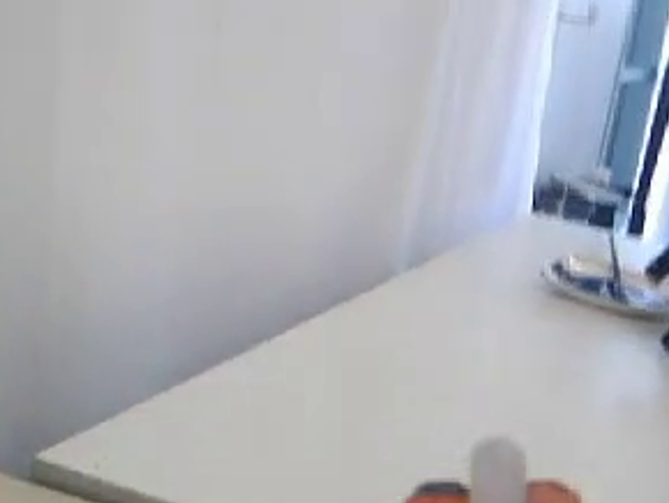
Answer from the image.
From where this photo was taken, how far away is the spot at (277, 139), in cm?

135.6 centimetres

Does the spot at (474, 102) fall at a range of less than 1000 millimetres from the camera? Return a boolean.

false

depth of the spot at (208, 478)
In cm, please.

92.8 centimetres

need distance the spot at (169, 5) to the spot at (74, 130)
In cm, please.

16.2 centimetres

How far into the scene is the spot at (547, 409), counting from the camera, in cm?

120.4 centimetres

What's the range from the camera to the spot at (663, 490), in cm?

103.9 centimetres

